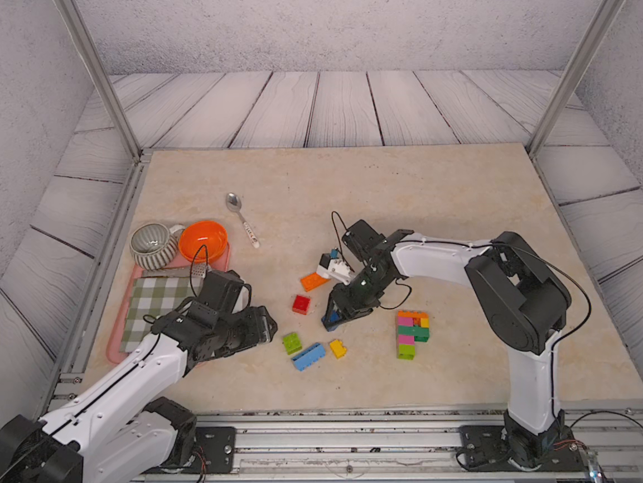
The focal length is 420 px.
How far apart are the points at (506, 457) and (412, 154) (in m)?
0.755
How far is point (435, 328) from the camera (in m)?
0.897
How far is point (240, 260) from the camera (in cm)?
100.4
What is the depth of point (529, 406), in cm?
61.5
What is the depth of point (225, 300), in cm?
68.1
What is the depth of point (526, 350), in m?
0.524
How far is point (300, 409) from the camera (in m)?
0.816
